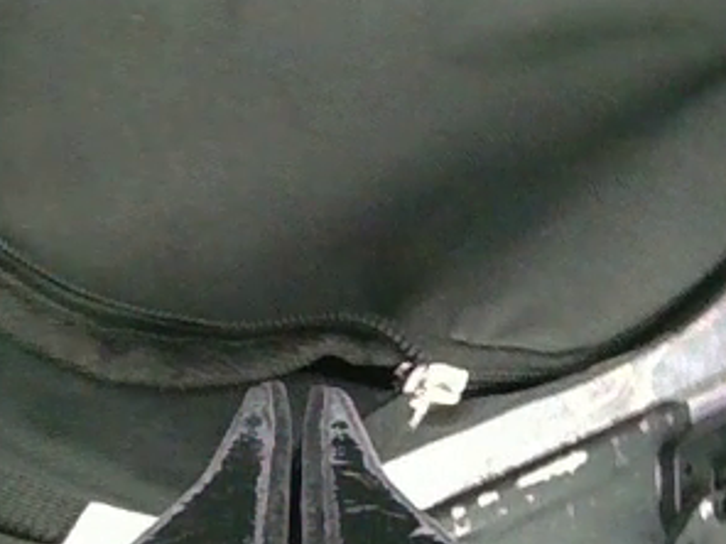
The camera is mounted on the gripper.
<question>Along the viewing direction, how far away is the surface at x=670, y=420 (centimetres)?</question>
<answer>49.9</answer>
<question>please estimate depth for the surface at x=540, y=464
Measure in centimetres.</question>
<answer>44.2</answer>
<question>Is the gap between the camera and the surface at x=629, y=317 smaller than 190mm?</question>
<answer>no</answer>
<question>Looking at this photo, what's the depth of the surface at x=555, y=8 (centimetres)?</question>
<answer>25.3</answer>
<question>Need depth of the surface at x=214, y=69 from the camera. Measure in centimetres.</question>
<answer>22.0</answer>
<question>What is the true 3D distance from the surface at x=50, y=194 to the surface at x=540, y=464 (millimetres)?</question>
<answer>294</answer>
